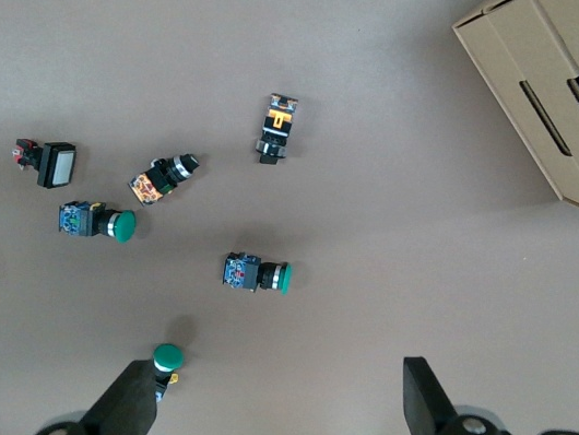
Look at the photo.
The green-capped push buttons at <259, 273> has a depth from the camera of 19.9 in.
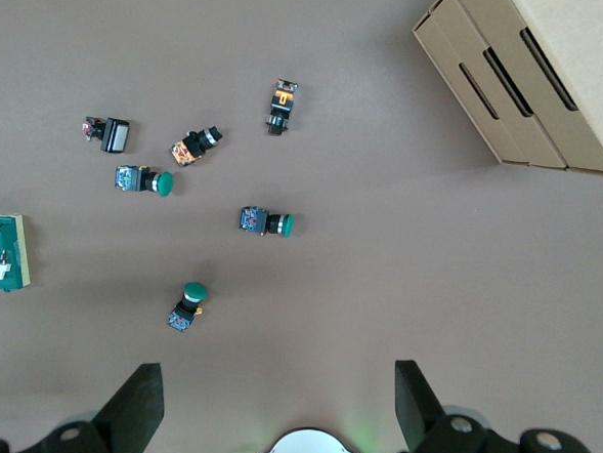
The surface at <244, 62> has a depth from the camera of 23.0 in.
